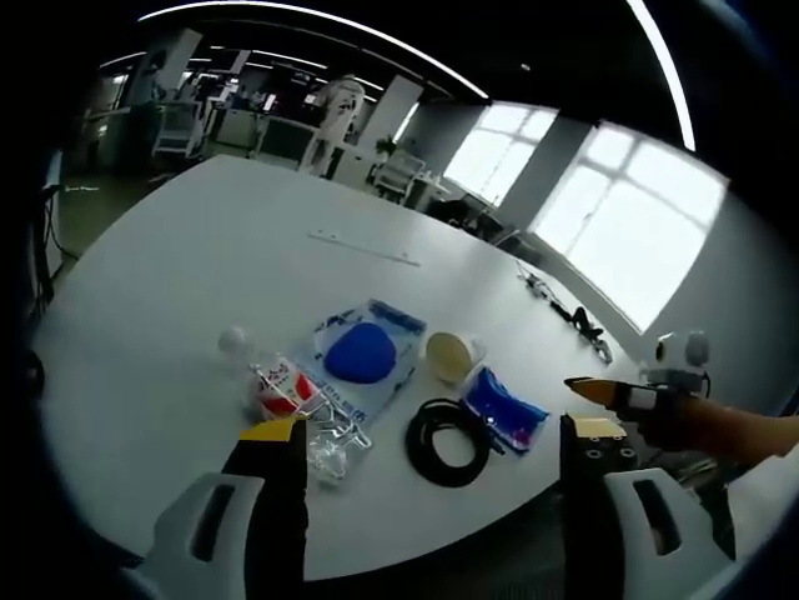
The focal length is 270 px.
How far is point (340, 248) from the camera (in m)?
0.541
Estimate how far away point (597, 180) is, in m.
2.131
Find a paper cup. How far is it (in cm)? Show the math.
Location: (456, 355)
Endpoints: (456, 334), (456, 384)
Span in pixels = 384 - 334 = 50 px
Actual span ≈ 7.1 cm
Depth = focal length * actual span / span in pixels = 270 * 7.1 / 50 = 38.3 cm
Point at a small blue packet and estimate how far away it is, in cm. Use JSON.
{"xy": [512, 419], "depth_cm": 34.8}
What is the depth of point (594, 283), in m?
2.150
